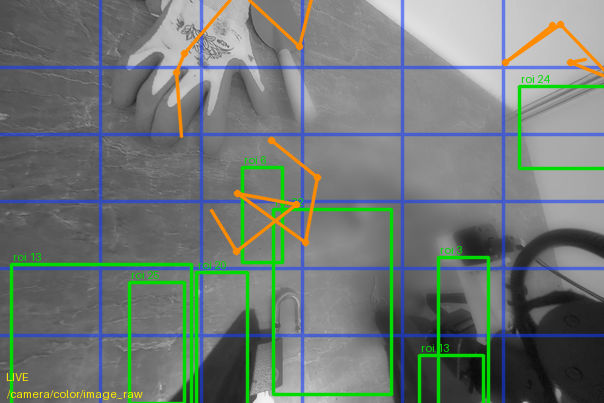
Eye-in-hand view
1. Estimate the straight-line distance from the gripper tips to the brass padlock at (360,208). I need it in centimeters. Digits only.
22.4
